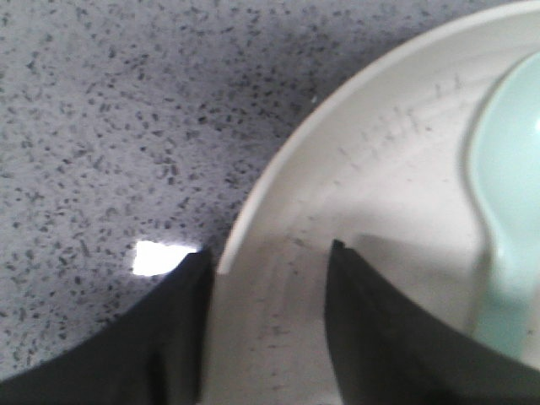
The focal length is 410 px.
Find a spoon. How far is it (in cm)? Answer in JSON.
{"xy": [503, 168], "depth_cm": 12.0}
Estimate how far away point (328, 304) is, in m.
0.117
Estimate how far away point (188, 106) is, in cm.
13.1
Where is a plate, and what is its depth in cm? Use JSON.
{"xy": [368, 173], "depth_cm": 12.4}
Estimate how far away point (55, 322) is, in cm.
13.2
